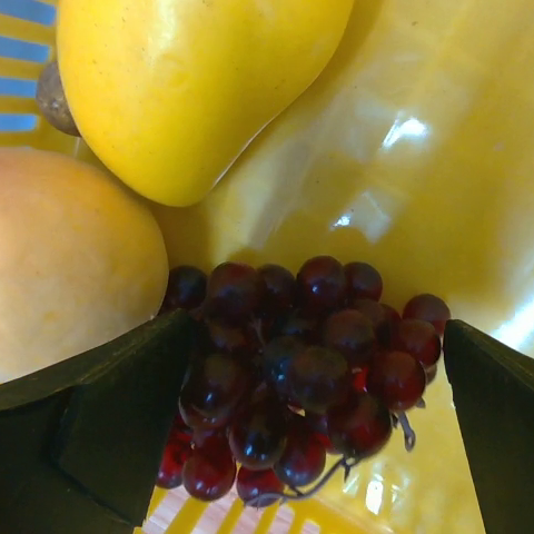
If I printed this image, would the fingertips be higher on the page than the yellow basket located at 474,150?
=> No.
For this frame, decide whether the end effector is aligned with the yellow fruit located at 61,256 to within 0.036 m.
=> no
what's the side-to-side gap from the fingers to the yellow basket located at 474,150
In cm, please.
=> For the yellow basket located at 474,150: 5.3 cm right.
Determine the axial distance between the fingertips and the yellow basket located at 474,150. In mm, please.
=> 44 mm from the fingertips.
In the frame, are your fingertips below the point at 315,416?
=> No.
